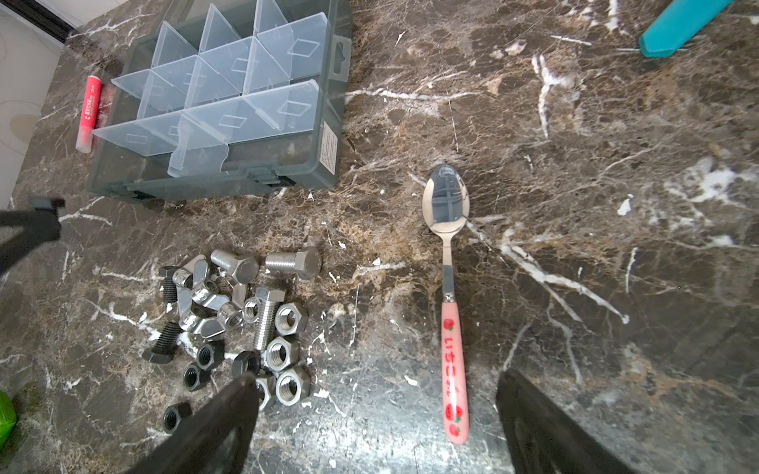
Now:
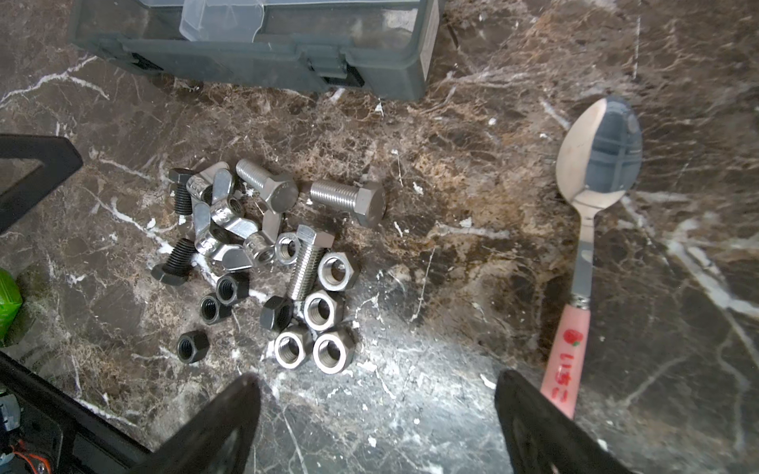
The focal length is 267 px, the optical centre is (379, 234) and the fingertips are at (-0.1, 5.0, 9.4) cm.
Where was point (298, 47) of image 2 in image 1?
[245, 170]
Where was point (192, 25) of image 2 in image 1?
[176, 168]
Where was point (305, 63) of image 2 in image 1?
[252, 178]
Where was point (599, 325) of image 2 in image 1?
[473, 314]
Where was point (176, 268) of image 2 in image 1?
[163, 348]
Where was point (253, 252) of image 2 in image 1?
[224, 318]
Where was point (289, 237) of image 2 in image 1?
[253, 301]
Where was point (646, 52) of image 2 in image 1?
[460, 136]
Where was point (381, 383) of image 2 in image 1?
[333, 406]
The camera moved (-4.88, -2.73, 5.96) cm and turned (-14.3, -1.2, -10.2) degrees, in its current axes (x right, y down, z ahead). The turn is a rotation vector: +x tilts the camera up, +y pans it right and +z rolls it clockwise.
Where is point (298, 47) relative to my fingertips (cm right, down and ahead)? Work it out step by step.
Match in image 1: (245, 170)
Lens distortion: small
Without the rotation = (245, 170) rotated by (14.3, 1.2, 10.2) degrees = (259, 69)
Parallax in x = 259 - 298 = -39 px
Pixels from centre = 259 - 379 = -120 px
Depth = (focal length × move right - pixels from centre × move ahead) / parallax = (267 × (-4.88) - (-120) × 5.96) / (-39) = (-1302.96 - (-715.2)) / (-39) = -587.76 / (-39) = 15.1 cm
Right of the camera ≈ -4.6 cm
Down from the camera ≈ -9.9 cm
From the fingertips = (right, down, depth) - fingertips = (-4.6, -9.9, 15.1) - (-0.1, 5.0, 9.4) = (-4.5, -14.9, 5.7) cm
If I closed now, would that point be between the fingertips? no
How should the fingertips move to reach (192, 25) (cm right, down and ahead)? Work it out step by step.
Match in image 1: (176, 168)
Lens distortion: small, but non-square pixels can throw off triangulation
Depth ≈ 17.1 cm
Right of the camera ≈ -12.0 cm
Down from the camera ≈ -12.5 cm
From the fingertips = (right, down, depth) - fingertips = (-12.0, -12.5, 17.1) - (-0.1, 5.0, 9.4) = (-11.9, -17.5, 7.7) cm
If I closed now, would that point be between the fingertips? no
